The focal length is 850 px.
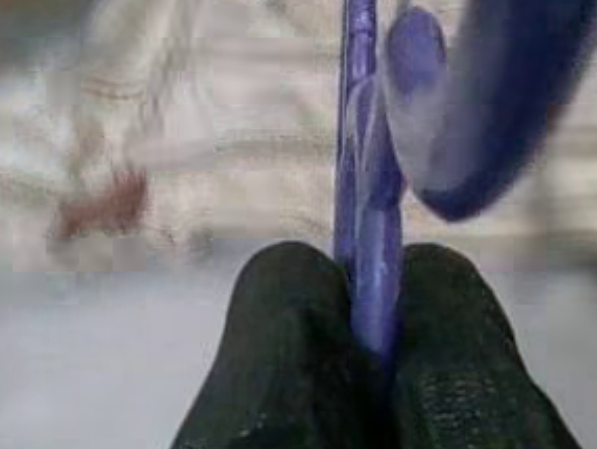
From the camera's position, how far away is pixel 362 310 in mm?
77

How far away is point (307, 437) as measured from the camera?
0.204 feet

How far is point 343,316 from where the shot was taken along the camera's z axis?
77 millimetres

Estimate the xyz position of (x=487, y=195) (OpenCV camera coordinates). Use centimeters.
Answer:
(1.3, -0.2, 5.7)

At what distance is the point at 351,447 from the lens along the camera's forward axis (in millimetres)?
65

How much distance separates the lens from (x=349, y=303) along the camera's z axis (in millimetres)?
79

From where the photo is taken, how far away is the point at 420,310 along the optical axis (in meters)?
0.076

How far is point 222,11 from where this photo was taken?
26.8cm

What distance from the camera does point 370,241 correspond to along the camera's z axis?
7.8 cm

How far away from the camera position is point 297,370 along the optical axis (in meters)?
0.068
